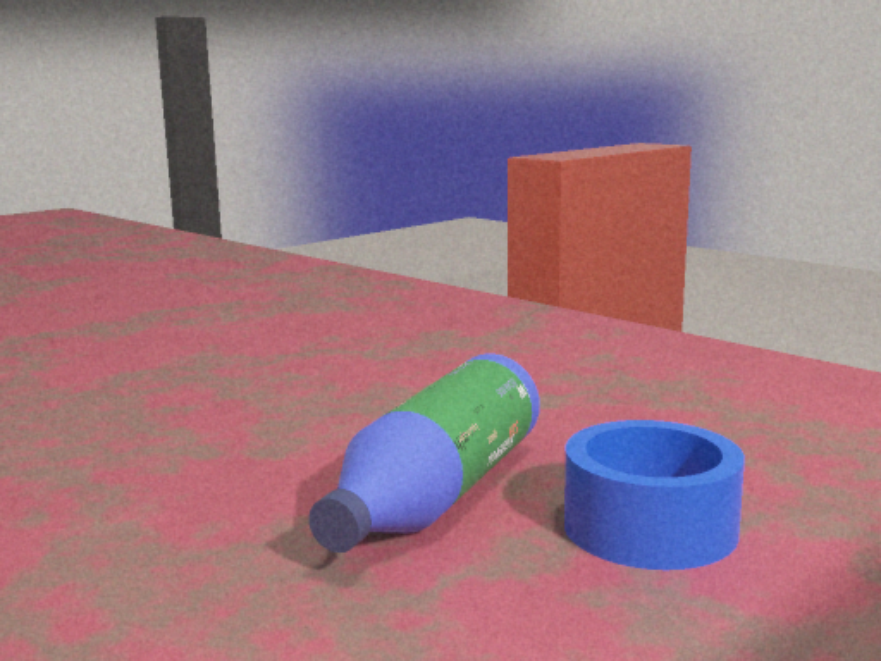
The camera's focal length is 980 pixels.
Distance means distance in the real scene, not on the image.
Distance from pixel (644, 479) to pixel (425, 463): 118 millimeters
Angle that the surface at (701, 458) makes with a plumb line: 0°
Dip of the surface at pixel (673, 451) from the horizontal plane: 90°
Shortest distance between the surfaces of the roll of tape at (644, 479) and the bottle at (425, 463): 49 millimeters
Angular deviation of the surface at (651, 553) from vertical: 0°
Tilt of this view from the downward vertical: 75°
